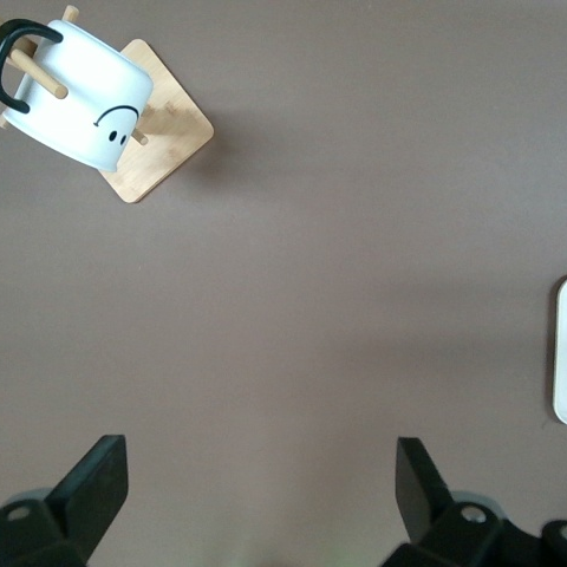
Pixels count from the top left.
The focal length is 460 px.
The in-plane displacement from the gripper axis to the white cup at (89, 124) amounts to 15.0 centimeters to the left and 17.4 centimeters up.
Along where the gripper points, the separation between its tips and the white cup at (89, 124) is 21.2 centimeters.
